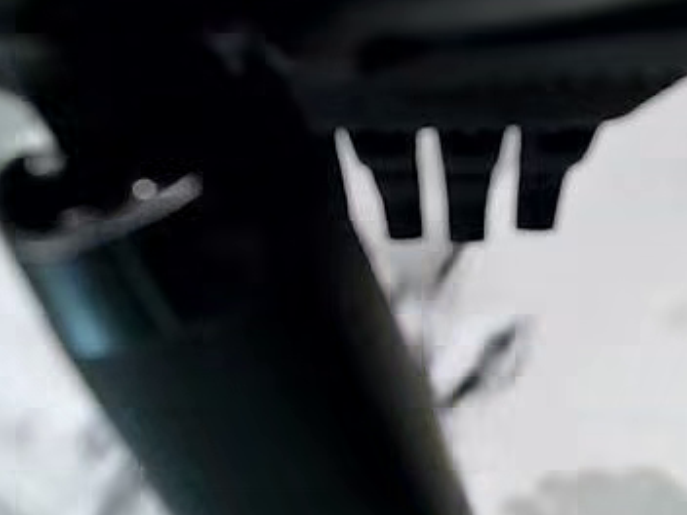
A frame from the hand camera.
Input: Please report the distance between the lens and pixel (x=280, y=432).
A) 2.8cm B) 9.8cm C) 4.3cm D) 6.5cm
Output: D
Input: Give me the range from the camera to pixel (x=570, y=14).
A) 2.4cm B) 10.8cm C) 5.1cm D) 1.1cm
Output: C
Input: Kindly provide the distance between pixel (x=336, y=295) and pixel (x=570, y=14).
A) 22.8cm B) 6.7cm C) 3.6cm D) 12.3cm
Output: C
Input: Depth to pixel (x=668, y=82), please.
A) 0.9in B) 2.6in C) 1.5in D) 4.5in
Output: B
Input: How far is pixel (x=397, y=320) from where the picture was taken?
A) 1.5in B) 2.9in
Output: B
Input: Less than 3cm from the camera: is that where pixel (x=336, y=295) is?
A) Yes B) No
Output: B
